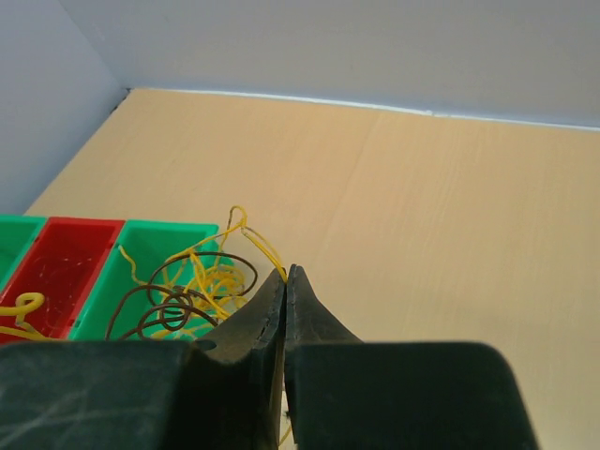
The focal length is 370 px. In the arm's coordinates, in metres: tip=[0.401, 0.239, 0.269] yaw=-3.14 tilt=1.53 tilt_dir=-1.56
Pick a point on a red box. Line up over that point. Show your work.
Red box: at (61, 266)
Where the gripper would land: (361, 406)
Gap right in the picture ≈ -0.354 m
Gap up in the picture ≈ 0.169 m
Picture right, in the arm's axes = (cos(yaw), sin(yaw)) = (cos(-3.14), sin(-3.14)) = (-1.000, -0.002)
Picture up, in the arm's axes = (-sin(yaw), cos(yaw)) = (0.002, -1.000)
Move = gap right × picture right + gap up × picture up = -0.354 × (-1.000, -0.002) + 0.169 × (0.002, -1.000) = (0.354, -0.168) m
Goal = tip + move = (0.401, 0.239) + (0.354, -0.168) = (0.755, 0.071) m
Distance to move = √(0.354² + (-0.168)²) = 0.392 m
Lined up before moving (within 0.02 m)? 0.392 ≥ 0.02, so no
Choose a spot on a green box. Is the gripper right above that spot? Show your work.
Green box: at (148, 241)
Where the gripper would land: (361, 406)
Gap right in the picture ≈ -0.222 m
Gap up in the picture ≈ 0.175 m
Picture right, in the arm's axes = (cos(yaw), sin(yaw)) = (cos(-3.14), sin(-3.14)) = (-1.000, -0.002)
Picture up, in the arm's axes = (-sin(yaw), cos(yaw)) = (0.002, -1.000)
Move = gap right × picture right + gap up × picture up = -0.222 × (-1.000, -0.002) + 0.175 × (0.002, -1.000) = (0.222, -0.175) m
Goal = tip + move = (0.401, 0.239) + (0.222, -0.175) = (0.623, 0.064) m
Distance to move = √(0.222² + (-0.175)²) = 0.283 m
Lined up (within 0.02 m)? 0.283 ≥ 0.02, so no
